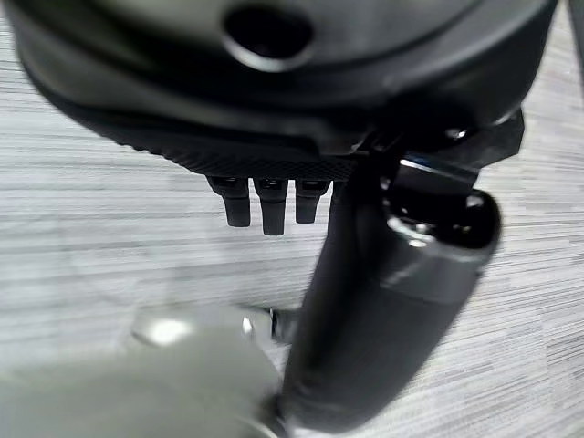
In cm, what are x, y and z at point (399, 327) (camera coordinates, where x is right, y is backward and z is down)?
(2.3, -6.8, 2.4)

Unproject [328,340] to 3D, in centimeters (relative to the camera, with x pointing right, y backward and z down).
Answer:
(0.7, -8.0, 3.2)

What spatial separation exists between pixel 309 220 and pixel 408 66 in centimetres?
14.0

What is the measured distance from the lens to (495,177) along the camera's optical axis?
820mm

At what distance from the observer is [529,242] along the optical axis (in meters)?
0.852

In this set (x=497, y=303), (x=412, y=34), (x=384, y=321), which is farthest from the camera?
(x=497, y=303)

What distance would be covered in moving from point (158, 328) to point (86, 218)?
332mm

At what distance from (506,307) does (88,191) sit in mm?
1059

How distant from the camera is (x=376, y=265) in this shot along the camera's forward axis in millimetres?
63

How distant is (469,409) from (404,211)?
2.990 feet

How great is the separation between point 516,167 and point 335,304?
1035 millimetres

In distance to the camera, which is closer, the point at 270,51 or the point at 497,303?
the point at 270,51

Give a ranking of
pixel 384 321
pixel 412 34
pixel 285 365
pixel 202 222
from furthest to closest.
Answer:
pixel 202 222, pixel 285 365, pixel 384 321, pixel 412 34

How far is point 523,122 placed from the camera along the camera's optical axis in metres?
0.064

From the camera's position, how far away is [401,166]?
0.062 meters

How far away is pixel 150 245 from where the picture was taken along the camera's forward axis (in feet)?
1.686

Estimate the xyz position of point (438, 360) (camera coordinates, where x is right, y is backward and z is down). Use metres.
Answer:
(0.340, -0.707, 0.335)

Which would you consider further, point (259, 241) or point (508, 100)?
point (259, 241)

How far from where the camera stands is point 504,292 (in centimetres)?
80.2

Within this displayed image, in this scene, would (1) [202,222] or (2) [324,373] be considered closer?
(2) [324,373]

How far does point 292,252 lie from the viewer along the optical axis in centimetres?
59.0

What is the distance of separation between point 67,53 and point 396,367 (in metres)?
0.102

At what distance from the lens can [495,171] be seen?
0.822m
